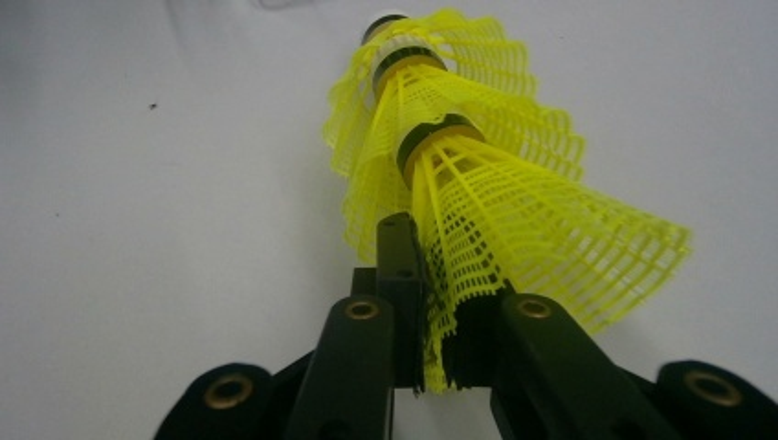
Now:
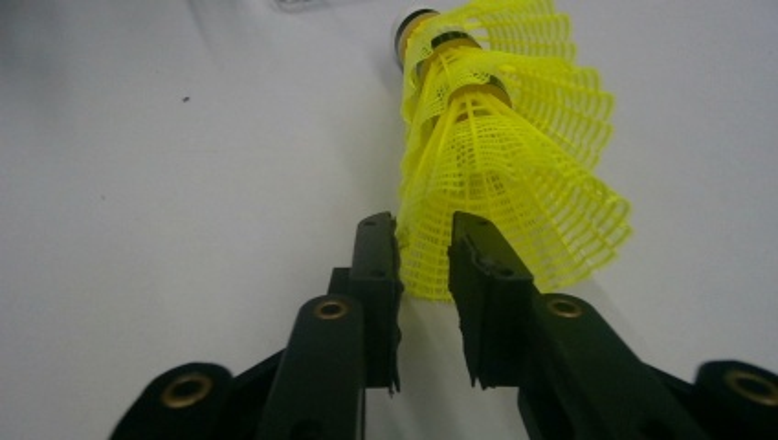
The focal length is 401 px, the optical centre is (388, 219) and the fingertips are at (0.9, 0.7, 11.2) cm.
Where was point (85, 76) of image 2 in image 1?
[53, 79]
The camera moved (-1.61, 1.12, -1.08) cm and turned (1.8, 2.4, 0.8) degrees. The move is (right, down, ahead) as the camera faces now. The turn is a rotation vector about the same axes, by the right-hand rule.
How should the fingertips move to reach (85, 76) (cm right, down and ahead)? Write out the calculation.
Match in image 1: (53, 79)
Lens distortion: small
With the camera's turn undone = (53, 79) rotated by (-1.8, -2.4, -0.8) degrees = (25, 93)
Parallax in x = 25 - 85 = -60 px
Pixels from centre = 25 - 388 = -363 px
Depth = (focal length * move right - pixels from centre * move ahead) / parallax = (401 * (-1.61) - (-363) * (-1.08)) / (-60) = (-645.61 - 392.04) / (-60) = -1037.65 / (-60) = 17.3 cm
Right of the camera: about -13.2 cm
Down from the camera: about -6.3 cm
From the fingertips = (right, down, depth) - fingertips = (-13.2, -6.3, 17.3) - (0.9, 0.7, 11.2) = (-14.1, -7.0, 6.1) cm
If I closed now, would that point be between the fingertips? no
